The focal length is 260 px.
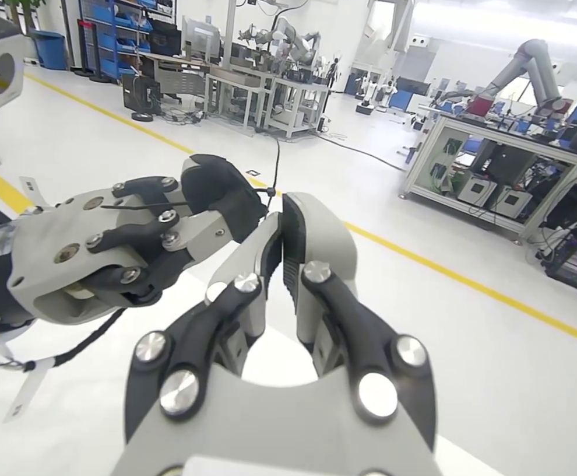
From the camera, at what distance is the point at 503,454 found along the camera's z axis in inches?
44.09

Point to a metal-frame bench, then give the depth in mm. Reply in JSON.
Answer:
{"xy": [496, 165], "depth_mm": 2966}

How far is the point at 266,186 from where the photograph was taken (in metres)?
2.461

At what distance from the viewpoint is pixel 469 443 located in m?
1.121

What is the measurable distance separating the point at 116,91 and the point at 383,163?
4.566m

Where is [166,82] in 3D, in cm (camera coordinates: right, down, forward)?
(-176.9, -226.9, 346.1)

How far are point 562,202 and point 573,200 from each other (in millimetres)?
72

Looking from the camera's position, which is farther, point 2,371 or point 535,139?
point 535,139

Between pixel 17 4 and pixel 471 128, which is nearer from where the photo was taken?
pixel 471 128

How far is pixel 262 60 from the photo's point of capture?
3.856m

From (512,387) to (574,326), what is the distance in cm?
98.4

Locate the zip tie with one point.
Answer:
[268, 193]

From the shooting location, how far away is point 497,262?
232.7cm

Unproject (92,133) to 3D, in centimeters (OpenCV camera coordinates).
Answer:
(-205.7, -111.1, 254.5)

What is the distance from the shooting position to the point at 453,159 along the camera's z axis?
8.894 feet

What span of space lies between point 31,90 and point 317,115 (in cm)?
419.6

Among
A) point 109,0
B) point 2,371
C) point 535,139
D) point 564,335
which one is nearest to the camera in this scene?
point 2,371

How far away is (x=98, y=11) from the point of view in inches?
149.76

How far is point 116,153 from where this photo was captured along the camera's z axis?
230.7 centimetres
